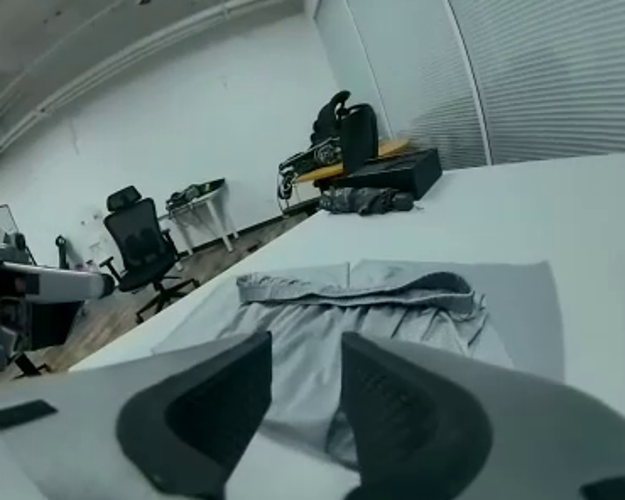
The surface at (237, 70) is further than the surface at (446, 31) by how much, in meters? Tell me briefly. -> Around 1.72m deeper.
Report the depth value at the surface at (211, 206). Report lengths in meters. Tell me briefly. -> The depth is 2.83m.
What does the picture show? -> A gripper with two dark fingers is poised over a grey garment with an elastic waistband on a white table.
Let me know whether the pants at (362, 299) is farther from the camera than 0.6m. (Y/N) -> N
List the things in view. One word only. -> Garment
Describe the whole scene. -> A grey garment with a gathered waistband lies on a white table in front of a gripper's dark fingers. A folded black umbrella and a black box sit at the far end of the table. Behind them are a black office chair, a small white table with items on it, a white wall and a partition with blinds.
